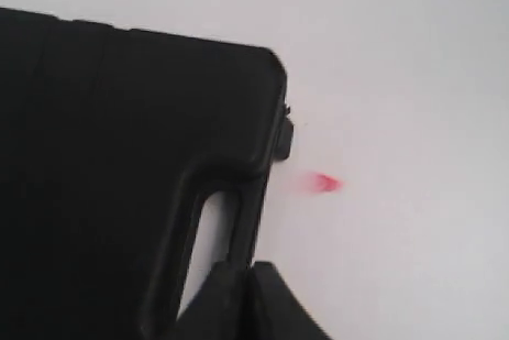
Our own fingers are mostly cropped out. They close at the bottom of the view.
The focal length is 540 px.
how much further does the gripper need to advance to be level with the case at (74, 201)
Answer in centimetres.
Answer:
18.4 centimetres
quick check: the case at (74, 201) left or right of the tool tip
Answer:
left
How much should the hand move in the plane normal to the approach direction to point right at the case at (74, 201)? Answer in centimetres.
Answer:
left by 9.1 centimetres, down by 4.6 centimetres
